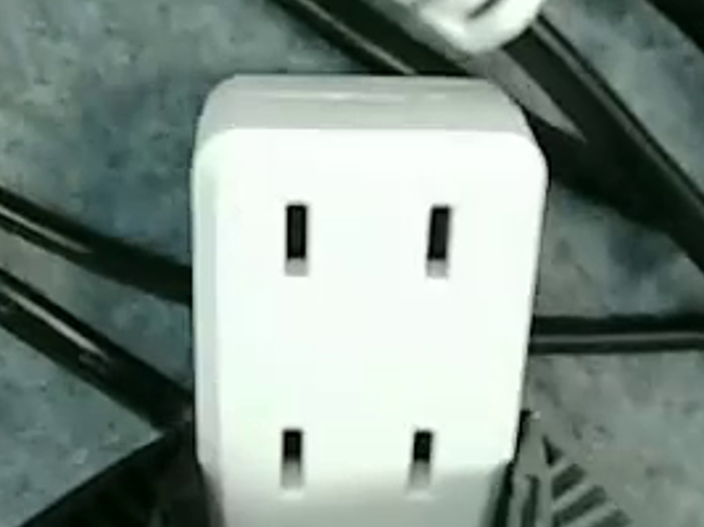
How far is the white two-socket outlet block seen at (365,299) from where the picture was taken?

10.3 cm.

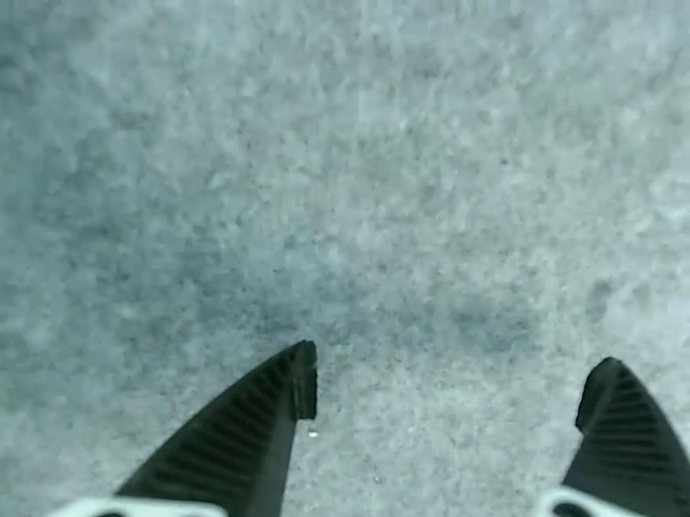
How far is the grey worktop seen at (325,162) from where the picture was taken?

11.1 cm.

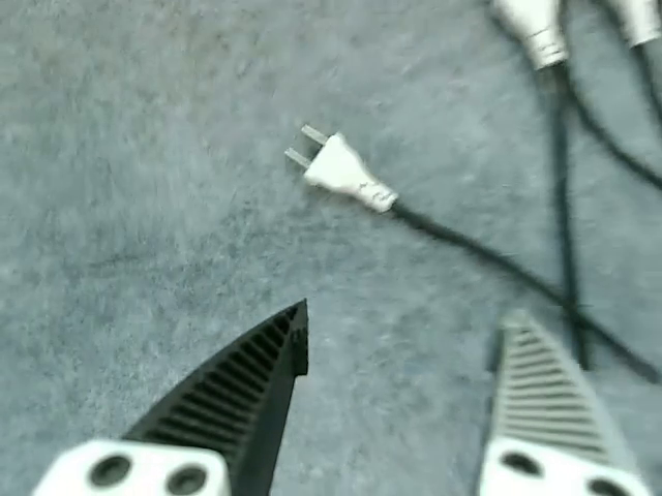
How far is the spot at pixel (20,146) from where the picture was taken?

24.3 cm.

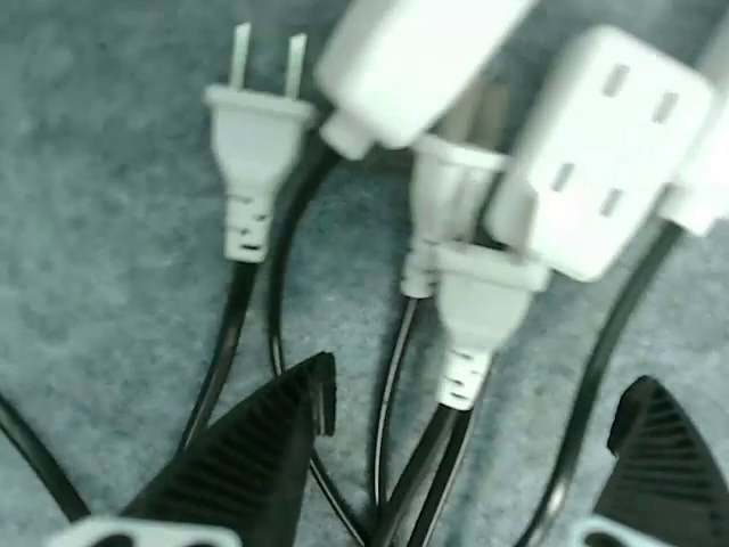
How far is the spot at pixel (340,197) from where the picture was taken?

12.7 cm.

